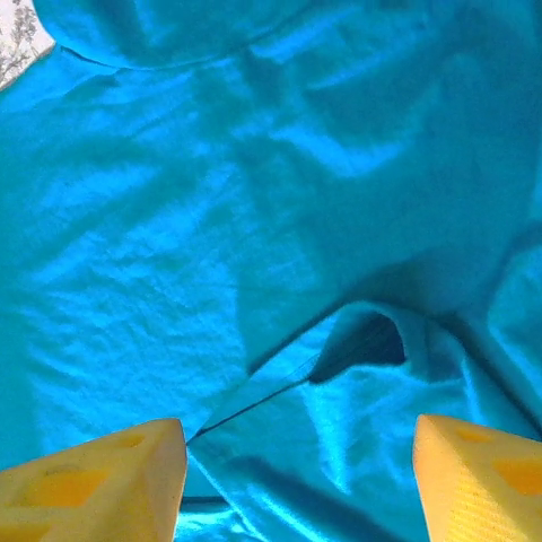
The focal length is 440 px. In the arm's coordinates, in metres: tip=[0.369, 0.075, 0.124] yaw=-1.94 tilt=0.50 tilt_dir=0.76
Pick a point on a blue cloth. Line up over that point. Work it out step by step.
Blue cloth: pixel (297, 226)
Spot straight below the gripper: (400, 309)
Error right in the image ~ -0.051 m
Error up in the image ~ 0.030 m
Image right, in the arm's axes = (cos(yaw), sin(yaw)) = (cos(-1.94), sin(-1.94)) = (-0.361, -0.933)
Image up, in the arm's axes = (-sin(yaw), cos(yaw)) = (0.933, -0.361)
Move = error right * image right + error up * image up = -0.051 * (-0.361, -0.933) + 0.030 * (0.933, -0.361) = (0.046, 0.037) m
Goal = tip + move = (0.369, 0.075) + (0.046, 0.037) = (0.415, 0.112) m
Distance to move = sqrt(0.046**2 + 0.037**2) = 0.059 m
Lined up before the move (within 0.02 m)? 0.059 >= 0.02, so no
